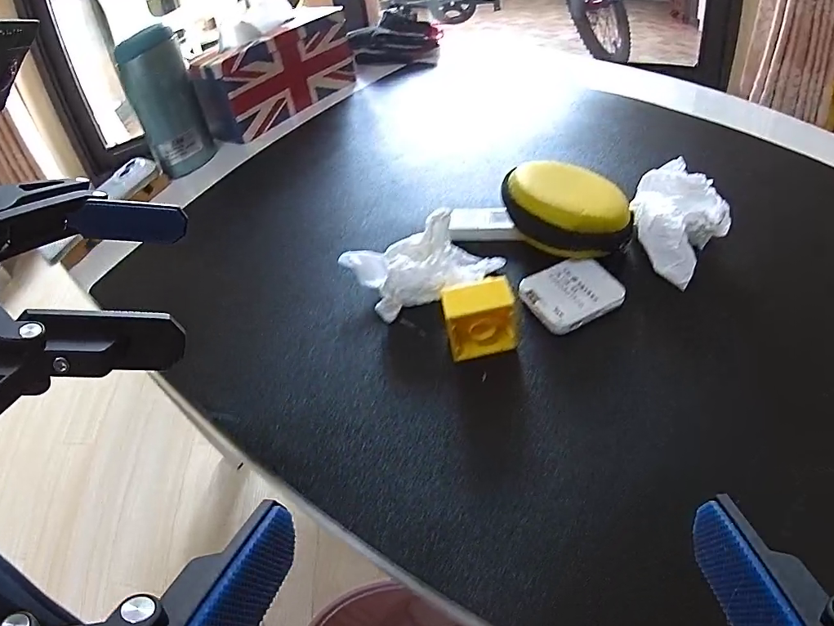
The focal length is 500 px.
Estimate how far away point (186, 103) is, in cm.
36.9
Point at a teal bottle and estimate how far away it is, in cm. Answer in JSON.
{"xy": [165, 99], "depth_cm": 34.8}
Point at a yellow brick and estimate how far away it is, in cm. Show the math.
Location: (481, 319)
Edges: (444, 326), (518, 310)
Apparent size = √((518 − 444)² + (326 − 310)²) = 76 px
True size ≈ 3.4 cm
Distance from the camera = focal length × true size / apparent size = 500 × 3.4 / 76 = 22.4 cm
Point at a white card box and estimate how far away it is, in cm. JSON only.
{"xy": [573, 299], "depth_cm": 25.2}
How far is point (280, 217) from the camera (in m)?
0.33
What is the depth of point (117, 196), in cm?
36.0
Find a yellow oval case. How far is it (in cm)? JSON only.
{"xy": [569, 205], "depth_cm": 25.2}
